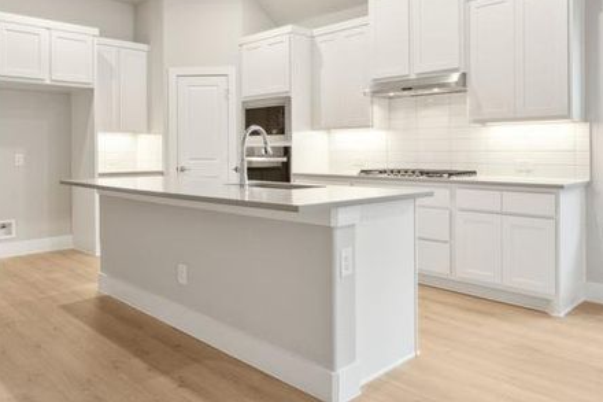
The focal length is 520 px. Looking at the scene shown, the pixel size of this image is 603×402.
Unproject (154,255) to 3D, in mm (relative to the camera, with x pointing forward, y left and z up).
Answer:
(3540, 1031, -375)

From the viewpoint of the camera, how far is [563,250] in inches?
154

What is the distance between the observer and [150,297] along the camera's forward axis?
3.57 meters

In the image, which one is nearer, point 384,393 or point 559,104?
point 384,393

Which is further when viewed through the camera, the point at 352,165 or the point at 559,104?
the point at 352,165

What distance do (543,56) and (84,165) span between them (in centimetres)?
463

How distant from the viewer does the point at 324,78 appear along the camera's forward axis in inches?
218

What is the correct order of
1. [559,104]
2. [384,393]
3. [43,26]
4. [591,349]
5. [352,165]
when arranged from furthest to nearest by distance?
[352,165], [43,26], [559,104], [591,349], [384,393]

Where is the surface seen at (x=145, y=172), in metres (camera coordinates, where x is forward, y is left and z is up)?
(6.18, 1.93, 0.36)

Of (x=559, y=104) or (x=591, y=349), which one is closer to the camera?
(x=591, y=349)

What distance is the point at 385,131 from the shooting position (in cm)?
542

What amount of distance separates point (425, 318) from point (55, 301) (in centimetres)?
273

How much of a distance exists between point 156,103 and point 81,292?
278cm

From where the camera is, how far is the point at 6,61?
15.2 feet

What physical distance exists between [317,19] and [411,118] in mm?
1788

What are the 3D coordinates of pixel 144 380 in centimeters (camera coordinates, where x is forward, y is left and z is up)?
(261, 80, -89)

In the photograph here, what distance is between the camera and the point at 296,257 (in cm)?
257

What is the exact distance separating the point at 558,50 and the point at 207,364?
3310mm

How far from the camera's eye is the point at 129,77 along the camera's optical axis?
19.5ft

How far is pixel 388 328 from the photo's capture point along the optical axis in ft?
9.28

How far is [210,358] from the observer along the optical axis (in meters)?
2.89

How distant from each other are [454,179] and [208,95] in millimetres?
3078

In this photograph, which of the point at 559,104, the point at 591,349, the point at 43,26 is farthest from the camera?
the point at 43,26
